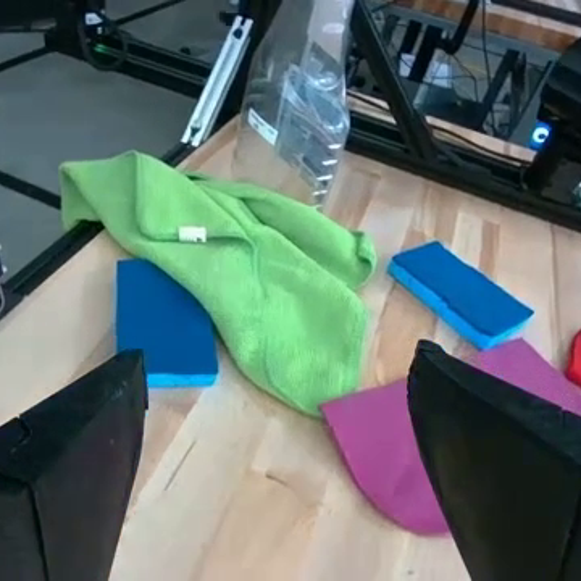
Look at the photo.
[request] What side-to-side motion aligns the claw with the green cloth at (239, 276) in cm? Count right as positive.
[reply] -0.9
[request] Along the approach direction, how far must the gripper still advance to reach the green cloth at (239, 276) in cm?
[reply] 26.7
